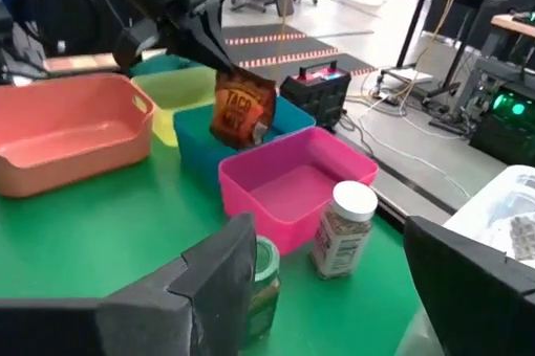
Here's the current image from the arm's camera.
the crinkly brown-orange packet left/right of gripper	Left
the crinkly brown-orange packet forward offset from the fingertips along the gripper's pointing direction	340 millimetres
